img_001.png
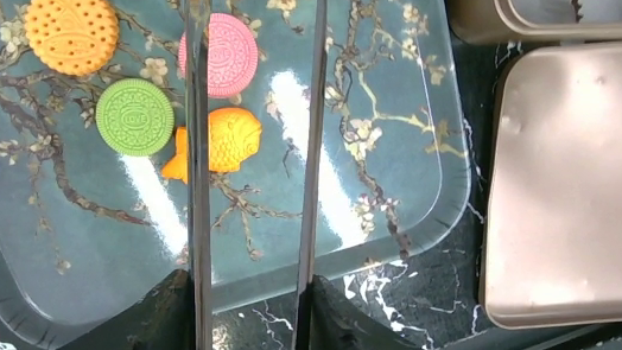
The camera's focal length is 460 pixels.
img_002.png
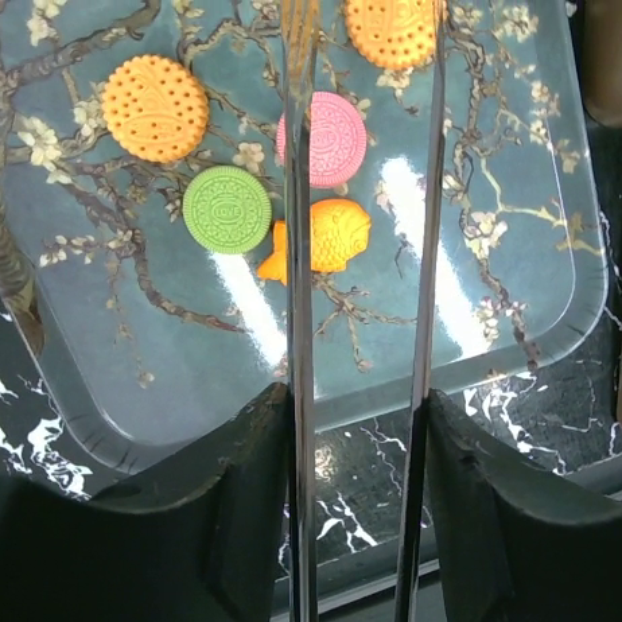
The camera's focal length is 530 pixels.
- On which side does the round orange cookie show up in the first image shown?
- Left.
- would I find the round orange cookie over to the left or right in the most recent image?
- Left.
